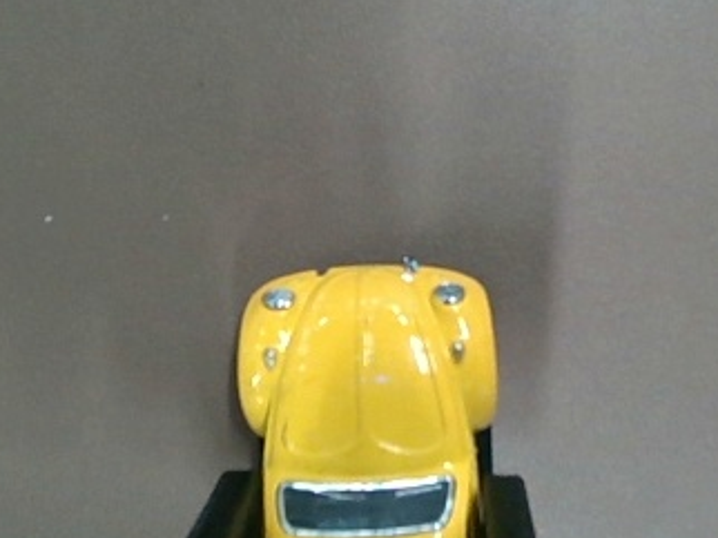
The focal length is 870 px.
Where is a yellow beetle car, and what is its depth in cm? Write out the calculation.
Pixel: (366, 360)
Opposite edges: (266, 500), (476, 500)
Apparent size = 476 - 266 = 210 px
Physical size ≈ 3.4 cm
Depth = focal length · physical size / apparent size = 870 · 3.4 / 210 = 14.1 cm
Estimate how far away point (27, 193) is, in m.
0.17
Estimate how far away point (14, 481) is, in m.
0.17
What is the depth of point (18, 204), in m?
0.17
